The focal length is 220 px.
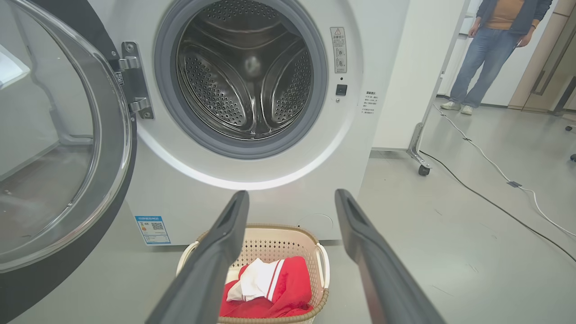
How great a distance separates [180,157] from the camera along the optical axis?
499 mm

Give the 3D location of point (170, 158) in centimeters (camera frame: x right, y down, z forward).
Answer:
(-26.8, -3.0, 49.2)

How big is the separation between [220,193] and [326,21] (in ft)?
1.44

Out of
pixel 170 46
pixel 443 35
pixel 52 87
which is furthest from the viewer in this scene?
pixel 443 35

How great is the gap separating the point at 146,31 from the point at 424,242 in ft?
3.30

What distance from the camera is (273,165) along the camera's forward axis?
539mm

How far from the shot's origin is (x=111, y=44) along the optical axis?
33.6 cm

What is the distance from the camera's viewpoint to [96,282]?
0.47 meters

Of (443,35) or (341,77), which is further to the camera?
(443,35)

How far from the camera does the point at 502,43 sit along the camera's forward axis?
2177mm

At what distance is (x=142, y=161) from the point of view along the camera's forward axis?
479 millimetres

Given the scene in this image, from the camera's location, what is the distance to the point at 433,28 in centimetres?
87.8

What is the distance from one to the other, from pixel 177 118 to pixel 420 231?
3.024ft

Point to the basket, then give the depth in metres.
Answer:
(270, 230), 0.540 metres

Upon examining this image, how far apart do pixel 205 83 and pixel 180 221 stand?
0.36m

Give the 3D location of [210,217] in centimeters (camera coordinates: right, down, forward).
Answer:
(-21.0, 12.2, 58.1)

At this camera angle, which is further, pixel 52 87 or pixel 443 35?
pixel 443 35

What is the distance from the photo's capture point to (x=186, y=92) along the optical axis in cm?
45.3
